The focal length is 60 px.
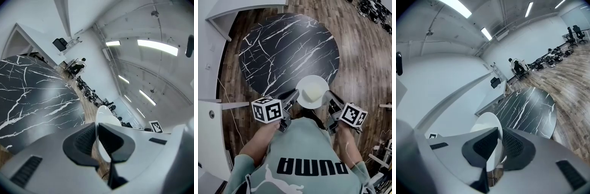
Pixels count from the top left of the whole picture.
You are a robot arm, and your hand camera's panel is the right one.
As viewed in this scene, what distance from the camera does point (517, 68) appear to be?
2.409 m

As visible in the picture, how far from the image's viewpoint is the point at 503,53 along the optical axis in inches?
136.42

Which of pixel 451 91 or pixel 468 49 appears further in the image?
pixel 468 49

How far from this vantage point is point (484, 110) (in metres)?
1.750

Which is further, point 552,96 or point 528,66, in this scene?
point 528,66

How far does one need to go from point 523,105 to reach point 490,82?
9.229 ft

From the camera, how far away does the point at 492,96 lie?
134.7cm

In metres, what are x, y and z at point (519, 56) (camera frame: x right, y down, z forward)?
(1.727, -2.852, 3.253)

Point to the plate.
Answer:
[487, 123]

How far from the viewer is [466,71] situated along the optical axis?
6.391 feet

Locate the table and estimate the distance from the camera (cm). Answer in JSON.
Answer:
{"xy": [529, 110], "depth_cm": 37.0}

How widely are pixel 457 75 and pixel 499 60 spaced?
3369 mm

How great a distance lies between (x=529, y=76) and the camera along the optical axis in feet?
7.633

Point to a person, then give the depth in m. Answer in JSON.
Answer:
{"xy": [518, 67], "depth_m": 2.377}

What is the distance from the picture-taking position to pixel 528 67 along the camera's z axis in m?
2.876

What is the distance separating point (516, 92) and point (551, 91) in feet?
3.484

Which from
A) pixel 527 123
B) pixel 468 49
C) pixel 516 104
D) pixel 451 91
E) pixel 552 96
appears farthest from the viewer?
pixel 468 49

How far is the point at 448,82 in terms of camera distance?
123.9 cm

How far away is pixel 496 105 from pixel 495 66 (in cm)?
399.0

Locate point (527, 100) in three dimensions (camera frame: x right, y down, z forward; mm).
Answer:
(308, 32, 459)
